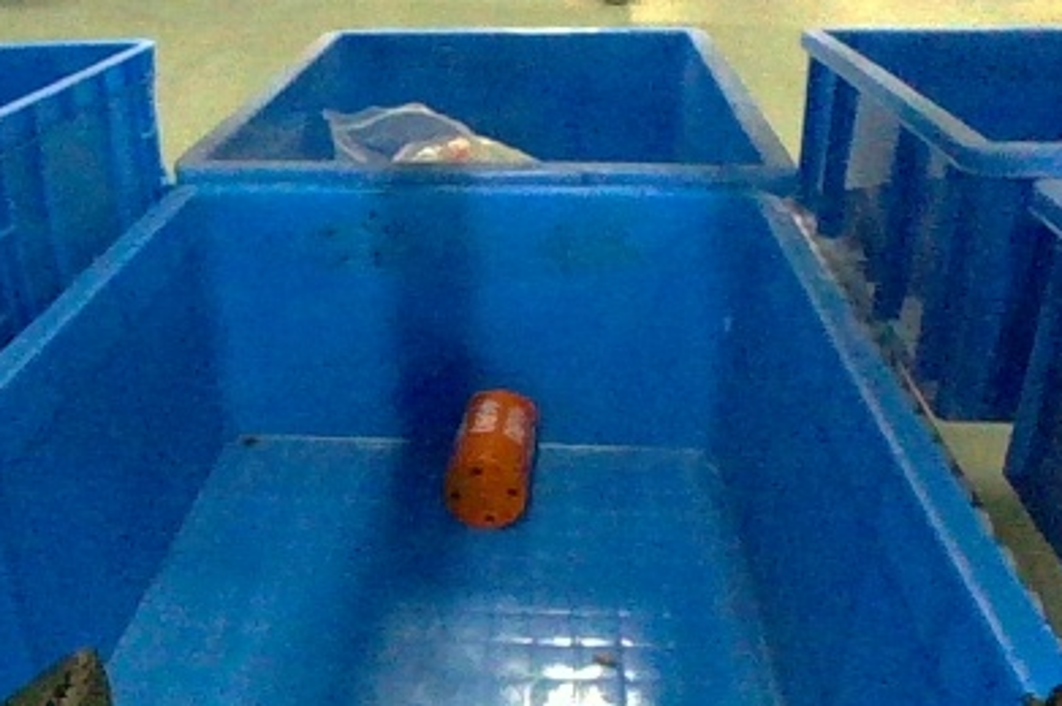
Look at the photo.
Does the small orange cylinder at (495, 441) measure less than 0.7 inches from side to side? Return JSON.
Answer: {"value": false}
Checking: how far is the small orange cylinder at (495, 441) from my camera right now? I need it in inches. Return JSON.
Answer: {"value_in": 23.5}
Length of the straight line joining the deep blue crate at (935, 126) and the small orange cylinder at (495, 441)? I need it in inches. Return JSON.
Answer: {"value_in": 13.2}
